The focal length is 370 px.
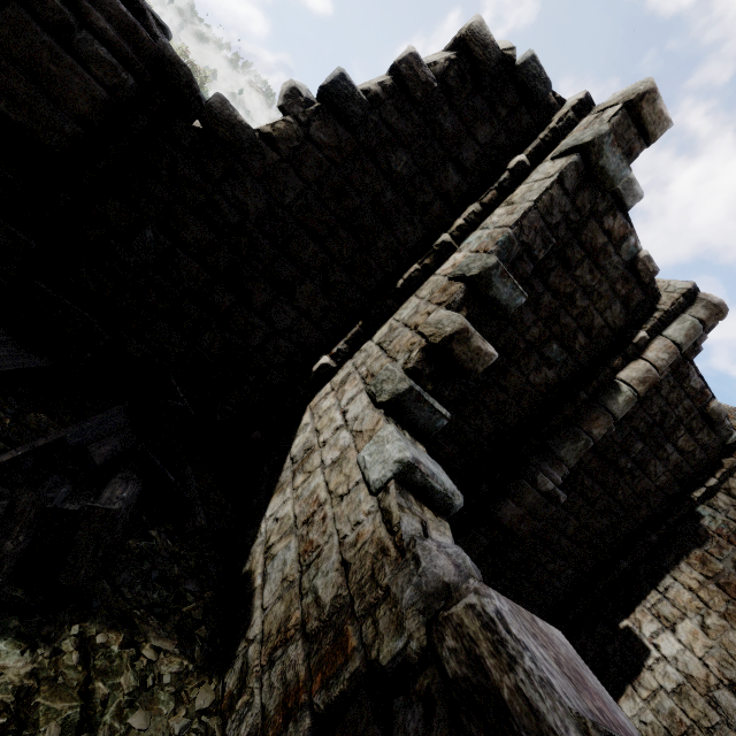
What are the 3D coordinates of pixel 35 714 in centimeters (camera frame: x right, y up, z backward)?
(-187, -195, -207)

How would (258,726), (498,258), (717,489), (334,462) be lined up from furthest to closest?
(717,489)
(498,258)
(334,462)
(258,726)

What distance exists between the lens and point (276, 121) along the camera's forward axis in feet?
16.3

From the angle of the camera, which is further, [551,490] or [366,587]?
[551,490]

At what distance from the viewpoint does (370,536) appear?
2.85 metres

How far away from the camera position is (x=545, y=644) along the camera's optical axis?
1.86 metres

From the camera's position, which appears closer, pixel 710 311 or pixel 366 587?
pixel 366 587

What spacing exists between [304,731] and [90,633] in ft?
5.46

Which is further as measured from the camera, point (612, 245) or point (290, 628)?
point (612, 245)

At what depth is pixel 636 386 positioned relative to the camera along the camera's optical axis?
7.18 metres

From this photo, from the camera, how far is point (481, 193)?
5.84 metres

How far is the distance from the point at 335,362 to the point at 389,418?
2.10m

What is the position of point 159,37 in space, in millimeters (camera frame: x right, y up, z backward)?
(-2399, 3801, -4230)

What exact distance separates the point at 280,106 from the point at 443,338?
393cm

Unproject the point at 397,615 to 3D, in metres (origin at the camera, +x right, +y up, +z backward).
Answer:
(0.18, -1.50, -2.23)

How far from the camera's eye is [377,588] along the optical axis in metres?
2.47

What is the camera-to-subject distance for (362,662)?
220cm

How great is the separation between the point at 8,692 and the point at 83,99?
5.03 meters

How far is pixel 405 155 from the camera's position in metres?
5.51

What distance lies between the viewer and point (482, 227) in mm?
5668

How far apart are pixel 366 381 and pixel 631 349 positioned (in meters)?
5.82

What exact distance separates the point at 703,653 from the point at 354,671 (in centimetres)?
962

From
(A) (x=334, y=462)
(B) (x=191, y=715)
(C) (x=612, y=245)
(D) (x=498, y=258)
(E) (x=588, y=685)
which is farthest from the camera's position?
(C) (x=612, y=245)
